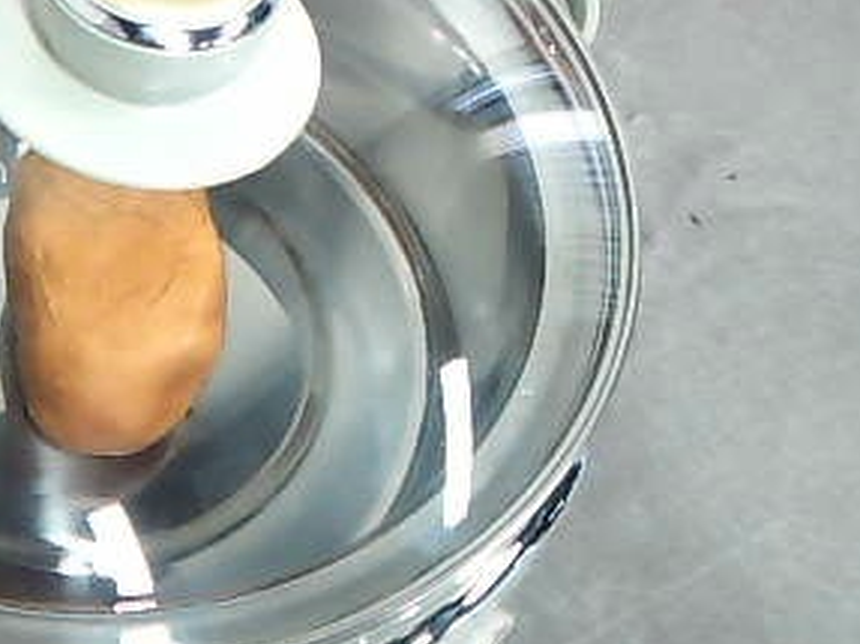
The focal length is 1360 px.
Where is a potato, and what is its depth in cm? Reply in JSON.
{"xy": [115, 298], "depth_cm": 31.9}
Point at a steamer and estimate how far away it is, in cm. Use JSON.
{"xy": [25, 324], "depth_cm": 32.8}
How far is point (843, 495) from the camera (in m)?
0.47
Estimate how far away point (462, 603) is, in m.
0.28
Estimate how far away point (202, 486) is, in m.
0.38
